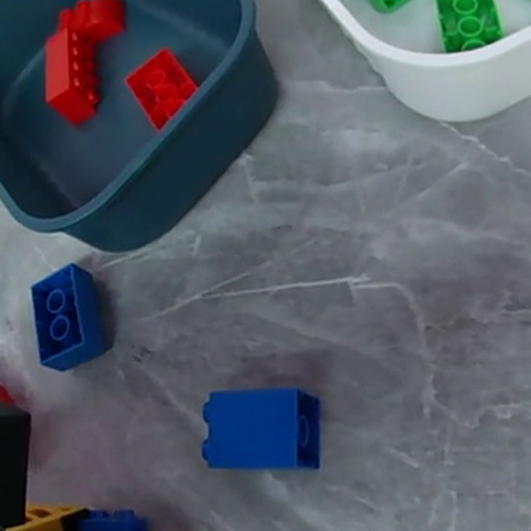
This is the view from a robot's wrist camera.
the loose blue lego longest dimension (meters)	0.047
measured depth of the teal tray at [148, 203] (meters)	0.282
the loose blue lego aperture needed (meters)	0.032
the loose blue lego camera range (meters)	0.229
dist the loose blue lego at [261, 428] to the white tray at [472, 90] (meters)	0.166
